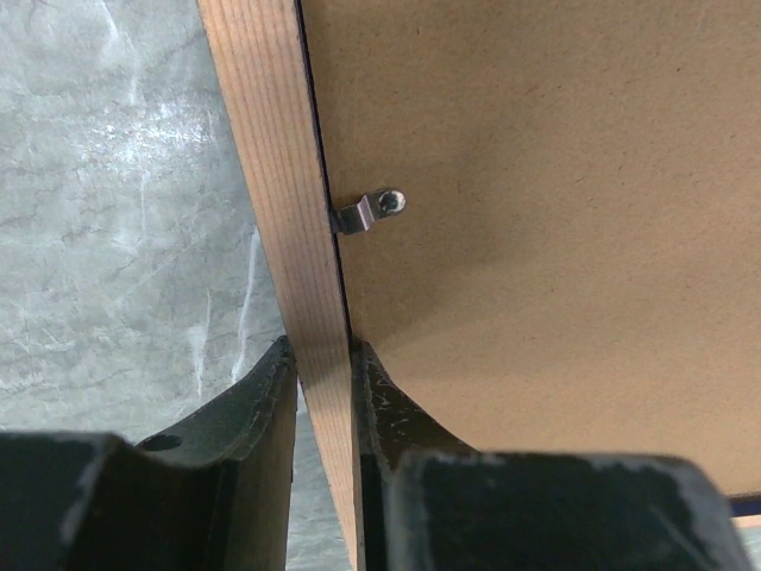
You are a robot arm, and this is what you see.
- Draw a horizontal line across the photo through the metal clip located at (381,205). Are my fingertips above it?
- No
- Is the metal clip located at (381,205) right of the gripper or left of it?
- Right
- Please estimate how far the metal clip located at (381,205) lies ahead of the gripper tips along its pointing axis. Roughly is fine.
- 0.01 meters
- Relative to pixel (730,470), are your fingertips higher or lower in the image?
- Higher
